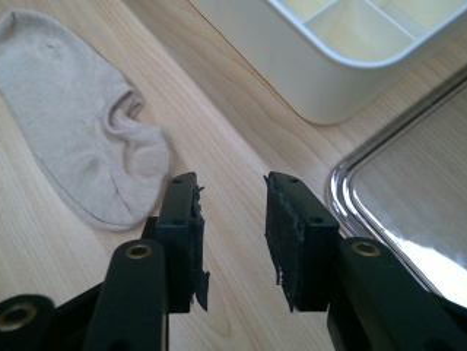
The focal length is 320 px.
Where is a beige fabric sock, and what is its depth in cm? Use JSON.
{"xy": [101, 152], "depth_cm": 22.8}
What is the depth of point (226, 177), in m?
0.22
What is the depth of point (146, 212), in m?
0.21
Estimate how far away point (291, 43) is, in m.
0.17
